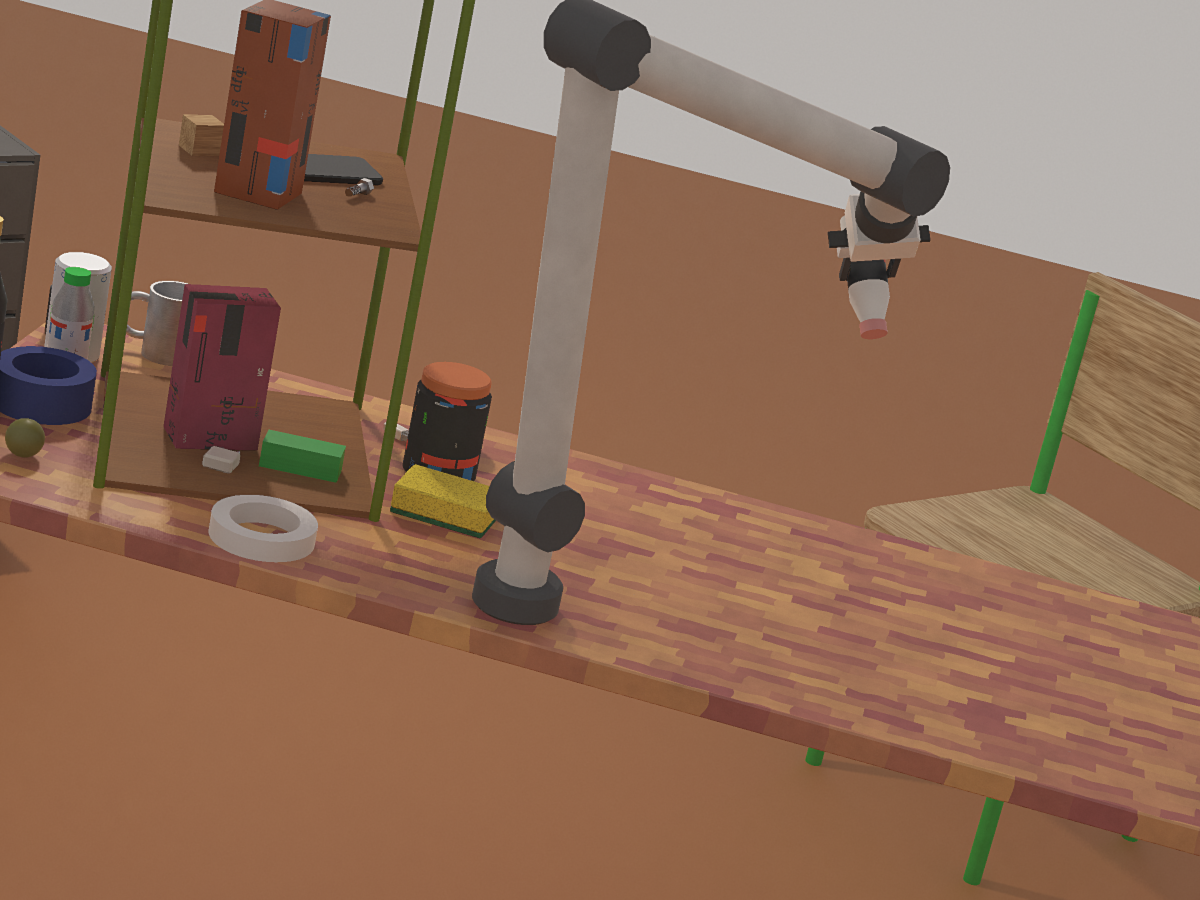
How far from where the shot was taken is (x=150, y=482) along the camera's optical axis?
2.931m

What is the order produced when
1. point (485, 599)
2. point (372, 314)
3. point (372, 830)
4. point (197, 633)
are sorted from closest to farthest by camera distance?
point (485, 599) → point (372, 314) → point (372, 830) → point (197, 633)

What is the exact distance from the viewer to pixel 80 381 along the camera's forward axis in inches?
119.95

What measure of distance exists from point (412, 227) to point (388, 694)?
5.400ft

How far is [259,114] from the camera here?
2838mm

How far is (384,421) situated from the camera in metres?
3.243

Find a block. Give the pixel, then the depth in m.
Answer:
[302,456], 3.020 m

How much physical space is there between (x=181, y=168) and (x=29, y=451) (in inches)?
13.74

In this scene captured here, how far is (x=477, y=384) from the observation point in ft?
10.050

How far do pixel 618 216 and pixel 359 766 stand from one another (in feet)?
10.332

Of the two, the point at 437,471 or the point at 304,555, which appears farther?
the point at 437,471

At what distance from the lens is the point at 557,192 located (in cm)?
263.2

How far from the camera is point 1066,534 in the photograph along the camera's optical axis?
4.402 meters

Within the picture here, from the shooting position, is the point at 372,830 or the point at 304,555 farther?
the point at 372,830

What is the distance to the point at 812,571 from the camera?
3.086 meters

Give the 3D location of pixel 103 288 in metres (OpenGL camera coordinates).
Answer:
(-0.587, 0.191, -3.188)

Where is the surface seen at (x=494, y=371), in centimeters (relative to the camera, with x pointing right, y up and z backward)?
(-23.0, 17.1, -586.9)

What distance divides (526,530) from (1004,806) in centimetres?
193.9
